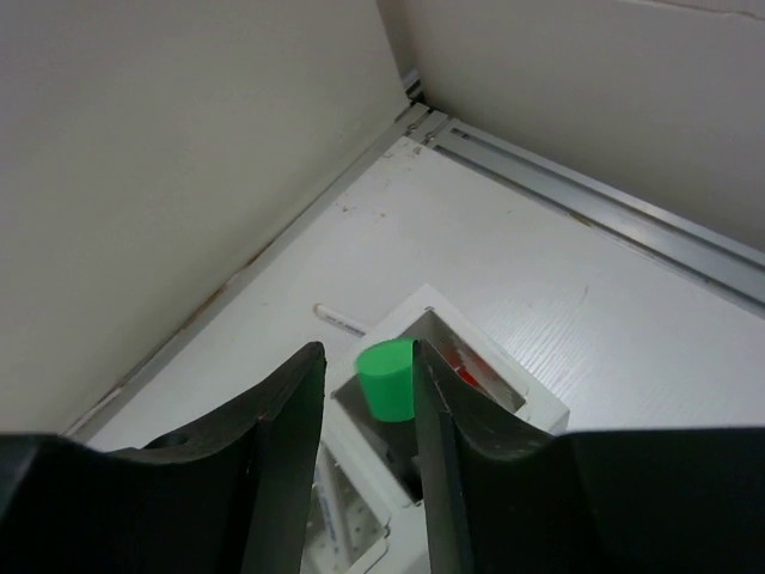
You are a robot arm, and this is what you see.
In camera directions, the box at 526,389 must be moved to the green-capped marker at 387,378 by 7 cm left, 2 cm up and 8 cm back.
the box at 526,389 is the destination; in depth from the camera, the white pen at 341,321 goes closer
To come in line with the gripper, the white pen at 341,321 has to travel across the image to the right.
